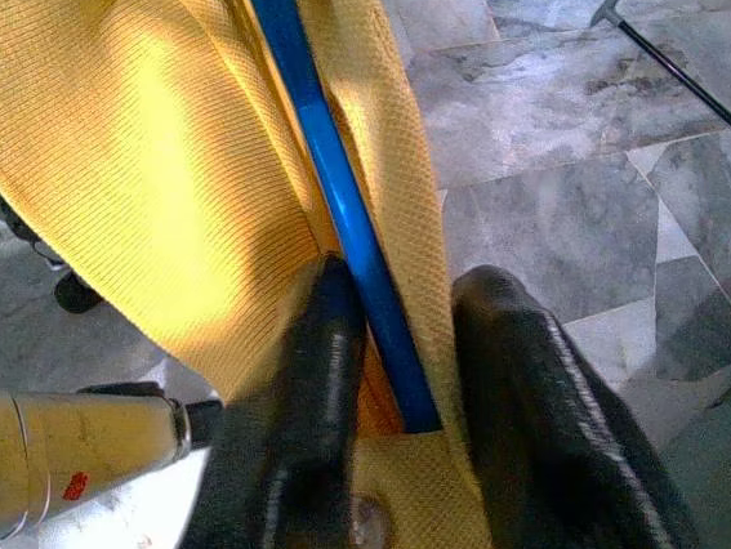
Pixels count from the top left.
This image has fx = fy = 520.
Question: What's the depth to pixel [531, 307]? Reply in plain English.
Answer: That's 2.8 in.

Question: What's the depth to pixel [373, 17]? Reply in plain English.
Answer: That's 3.0 in.

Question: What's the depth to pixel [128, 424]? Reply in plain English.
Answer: That's 15.4 in.

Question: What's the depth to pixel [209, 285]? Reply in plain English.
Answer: That's 4.3 in.

